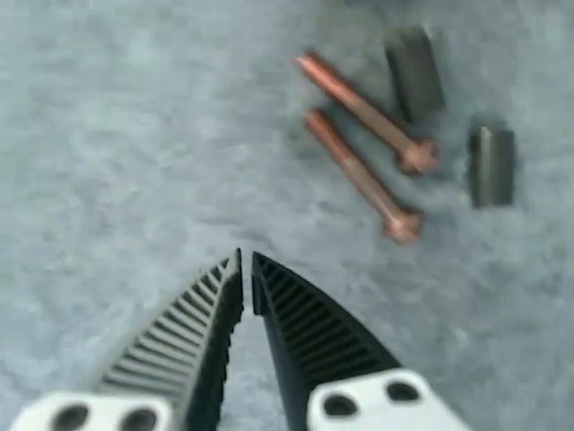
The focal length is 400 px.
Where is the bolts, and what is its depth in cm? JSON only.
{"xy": [359, 175], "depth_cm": 18.1}
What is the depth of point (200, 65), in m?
0.184
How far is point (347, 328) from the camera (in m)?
0.097
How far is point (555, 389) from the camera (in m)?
0.201
